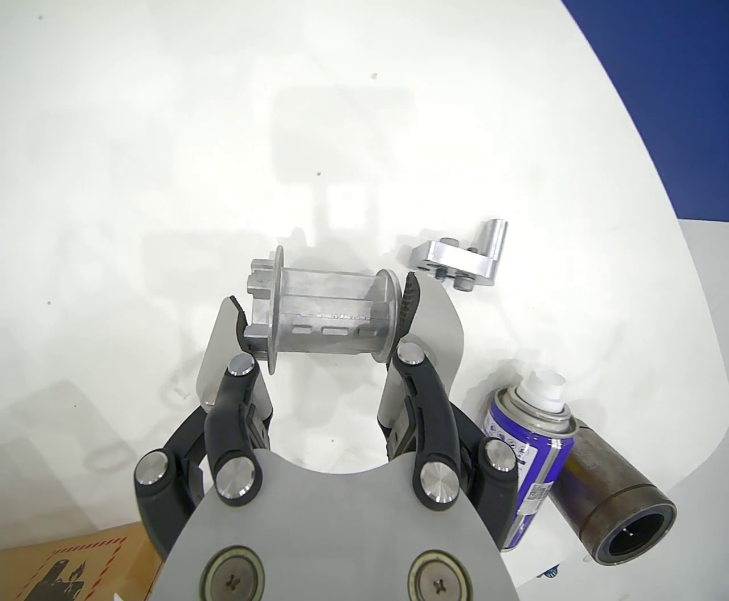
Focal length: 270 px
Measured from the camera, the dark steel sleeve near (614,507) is 12.3 cm away.
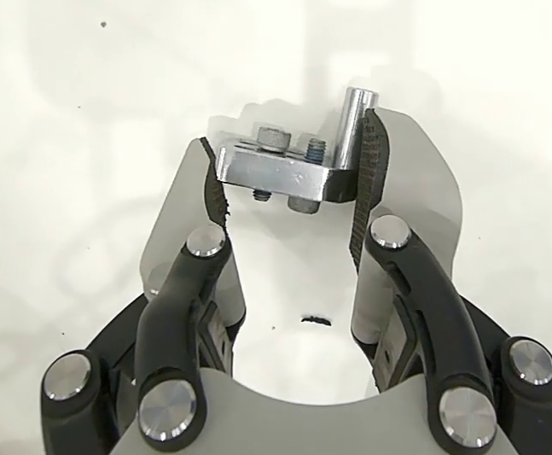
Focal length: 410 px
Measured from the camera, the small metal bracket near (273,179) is 10.0 cm away.
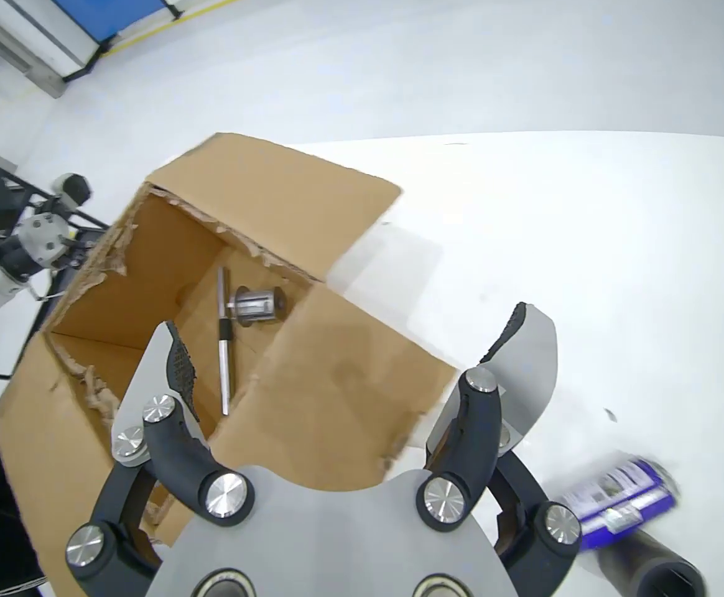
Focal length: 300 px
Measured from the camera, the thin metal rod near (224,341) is 41.1 cm away.
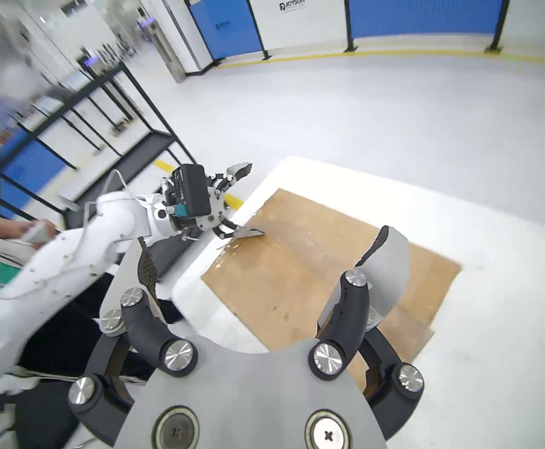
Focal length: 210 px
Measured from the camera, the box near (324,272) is 30.6 cm away.
